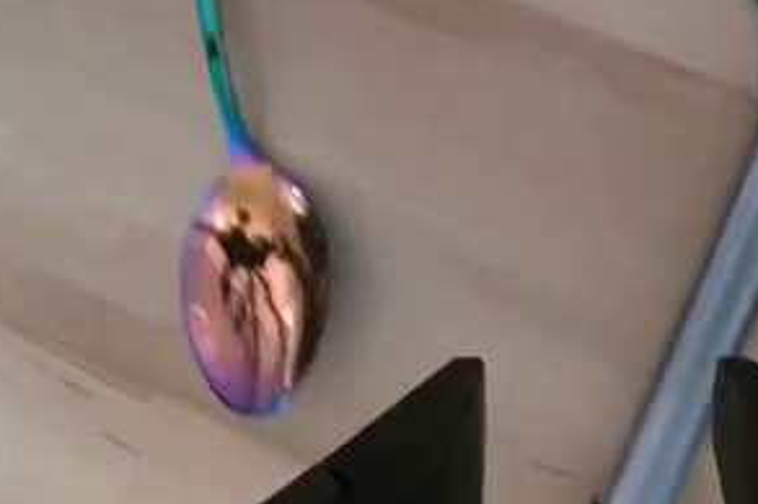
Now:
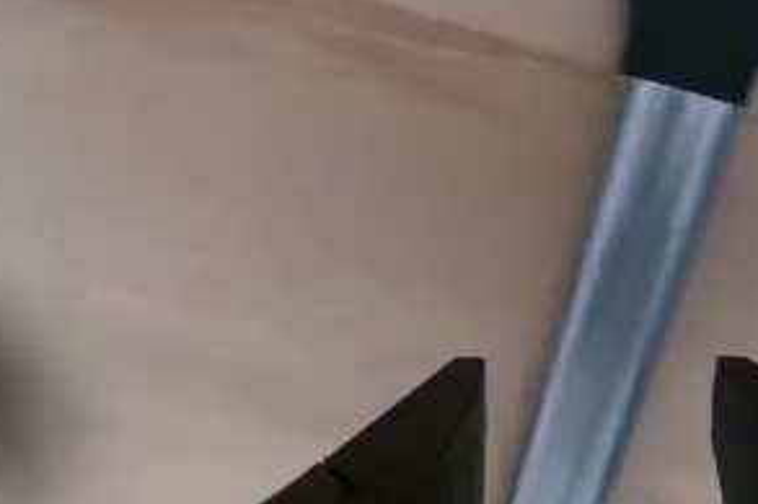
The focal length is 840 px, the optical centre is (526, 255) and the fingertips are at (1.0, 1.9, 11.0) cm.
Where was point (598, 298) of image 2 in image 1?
[738, 240]
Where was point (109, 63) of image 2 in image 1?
[448, 67]
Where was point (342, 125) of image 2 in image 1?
[579, 115]
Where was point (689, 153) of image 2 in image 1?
out of view
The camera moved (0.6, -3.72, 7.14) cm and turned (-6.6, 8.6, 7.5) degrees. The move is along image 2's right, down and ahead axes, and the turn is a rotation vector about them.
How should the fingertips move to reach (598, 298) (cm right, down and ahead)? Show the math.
Same point in image 1: (738, 240)
Lens distortion: small
Corrected for the turn = (738, 240) rotated by (6.6, -8.6, -7.5) degrees = (600, 125)
Parallax in y = 125 - 298 = -173 px
Pixels from centre = 125 - 255 = -130 px
Depth = (focal length · move down - pixels from centre · move ahead) / parallax = (840 · (-3.72) - (-130) · 7.14) / (-173) = (-3124.8 - (-928.2)) / (-173) = -2196.6 / (-173) = 12.7 cm
Right of the camera = (x - centre x) · depth / focal length = (598 - 526) · 12.7 / 840 = 1.1 cm
Down from the camera = (y - centre y) · depth / focal length = (298 - 255) · 12.7 / 840 = 0.7 cm
From the fingertips = (right, down, depth) - fingertips = (1.1, 0.7, 12.7) - (1.0, 1.9, 11.0) = (0.1, -1.2, 1.7) cm
Is that point where the fingertips would close? no
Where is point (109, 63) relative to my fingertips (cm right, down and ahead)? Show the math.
Same point in image 1: (448, 67)
Lens distortion: small
Corrected for the turn = (448, 67) rotated by (6.6, -8.6, -7.5) degrees = (281, -23)
Parallax in x = 281 - 109 = 172 px
Pixels from centre = 281 - 526 = -245 px
Depth = (focal length · move right - pixels from centre · move ahead) / parallax = (840 · 0.6 - (-245) · 7.14) / 172 = (504 - (-1749.3)) / 172 = 2253.3 / 172 = 13.1 cm
Right of the camera = (x - centre x) · depth / focal length = (109 - 526) · 13.1 / 840 = -6.5 cm
Down from the camera = (y - centre y) · depth / focal length = (63 - 255) · 13.1 / 840 = -3.0 cm
From the fingertips = (right, down, depth) - fingertips = (-6.5, -3.0, 13.1) - (1.0, 1.9, 11.0) = (-7.5, -4.9, 2.1) cm
Is that point where the fingertips would close? no
